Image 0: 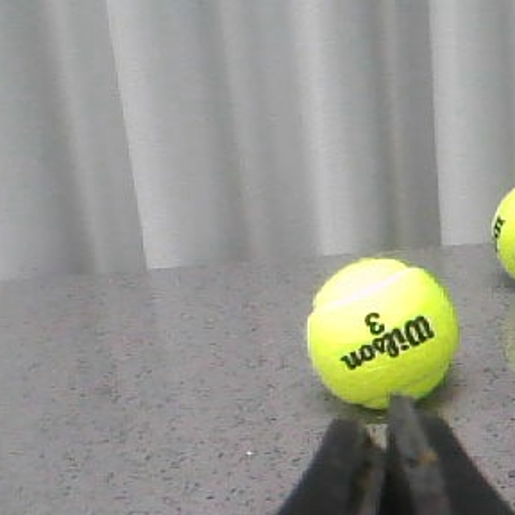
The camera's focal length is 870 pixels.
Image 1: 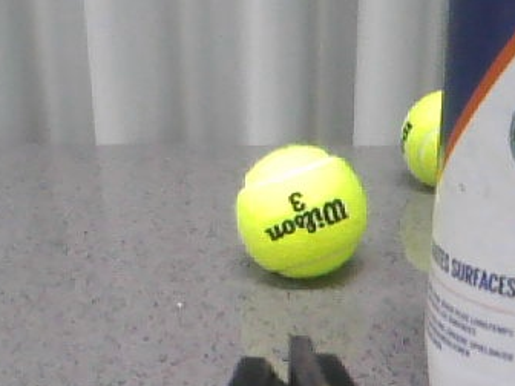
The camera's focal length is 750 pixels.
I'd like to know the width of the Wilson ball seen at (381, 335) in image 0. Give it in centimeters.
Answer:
approx. 6.6 cm
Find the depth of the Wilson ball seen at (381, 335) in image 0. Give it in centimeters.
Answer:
approx. 36.9 cm
